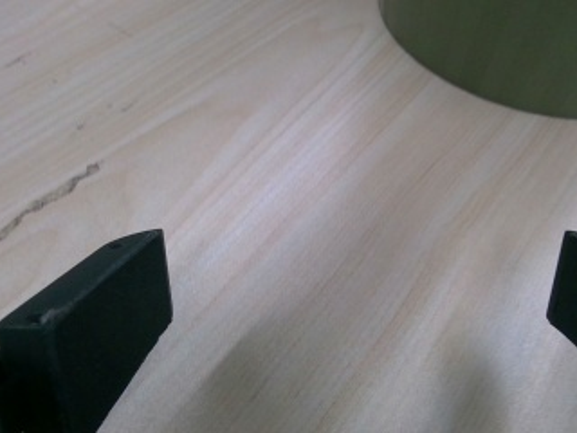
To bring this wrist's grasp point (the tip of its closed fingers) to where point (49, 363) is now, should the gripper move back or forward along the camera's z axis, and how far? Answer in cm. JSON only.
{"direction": "back", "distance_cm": 5.6}

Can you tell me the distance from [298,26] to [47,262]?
15.2 centimetres

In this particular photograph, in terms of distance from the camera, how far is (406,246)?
13.1 cm

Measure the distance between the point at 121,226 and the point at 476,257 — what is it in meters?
0.123

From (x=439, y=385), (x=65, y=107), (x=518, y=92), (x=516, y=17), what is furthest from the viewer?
(x=65, y=107)

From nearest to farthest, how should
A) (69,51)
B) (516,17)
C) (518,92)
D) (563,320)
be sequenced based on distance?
(563,320) < (516,17) < (518,92) < (69,51)

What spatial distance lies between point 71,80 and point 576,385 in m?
0.225

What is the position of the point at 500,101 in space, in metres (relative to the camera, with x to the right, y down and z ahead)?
(0.091, -0.049, 0.160)

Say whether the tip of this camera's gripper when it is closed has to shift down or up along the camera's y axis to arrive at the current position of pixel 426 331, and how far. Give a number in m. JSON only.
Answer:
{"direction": "down", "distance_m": 0.028}

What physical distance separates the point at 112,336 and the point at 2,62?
7.28 inches

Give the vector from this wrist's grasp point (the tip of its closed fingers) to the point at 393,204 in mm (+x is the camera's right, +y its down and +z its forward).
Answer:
(18, -12, 28)

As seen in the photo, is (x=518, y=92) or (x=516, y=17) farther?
(x=518, y=92)

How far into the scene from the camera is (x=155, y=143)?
161mm

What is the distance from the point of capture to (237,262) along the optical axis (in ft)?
0.435

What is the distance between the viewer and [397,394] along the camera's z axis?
0.108m

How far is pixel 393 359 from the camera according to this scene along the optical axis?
0.370 ft

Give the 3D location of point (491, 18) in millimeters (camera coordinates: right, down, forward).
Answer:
(75, -73, 137)

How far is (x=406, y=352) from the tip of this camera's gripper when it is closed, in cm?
3.6

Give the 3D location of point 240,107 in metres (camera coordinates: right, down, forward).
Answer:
(-0.020, -0.046, 0.169)

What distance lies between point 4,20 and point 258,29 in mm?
129

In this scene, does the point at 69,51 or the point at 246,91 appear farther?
the point at 69,51

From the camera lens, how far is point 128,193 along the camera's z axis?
149 millimetres

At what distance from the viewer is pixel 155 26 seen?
20.2 cm

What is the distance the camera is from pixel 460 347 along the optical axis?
113 mm

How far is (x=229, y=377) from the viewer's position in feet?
0.375

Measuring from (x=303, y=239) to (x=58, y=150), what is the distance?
0.343ft
